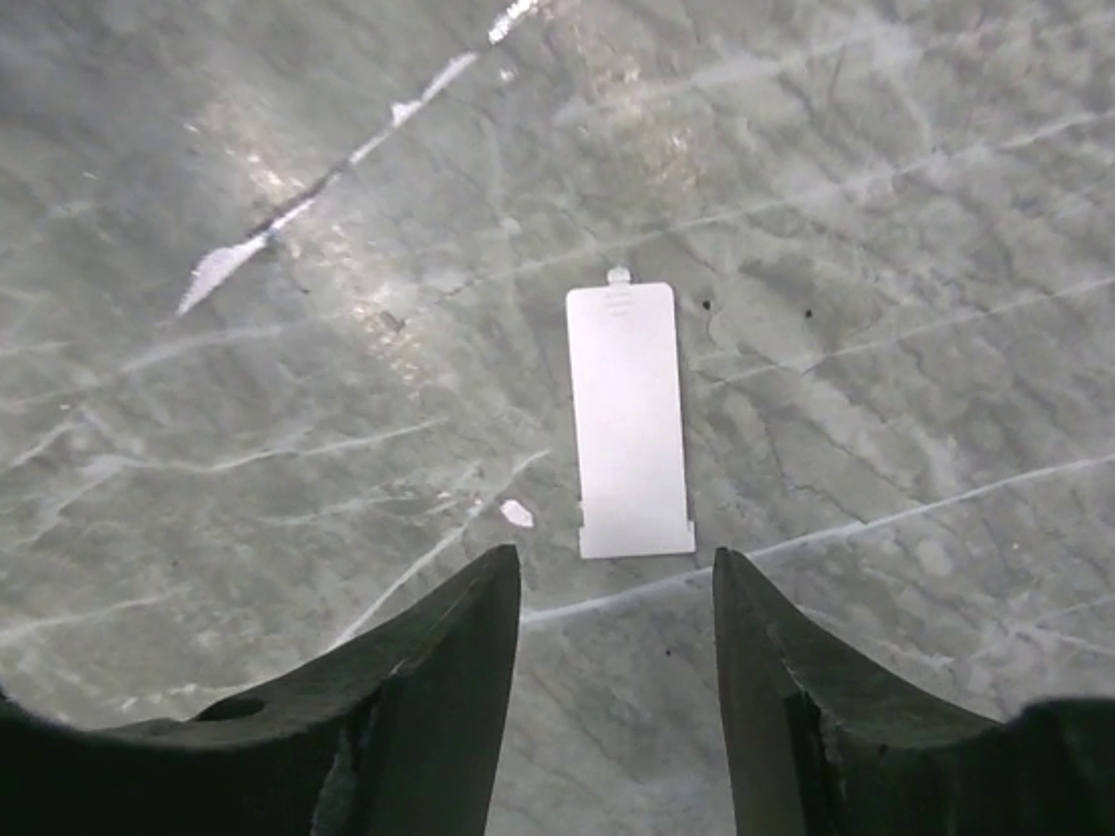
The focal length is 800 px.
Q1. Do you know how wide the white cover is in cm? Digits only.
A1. 2.4

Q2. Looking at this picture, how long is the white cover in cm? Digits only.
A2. 6.5

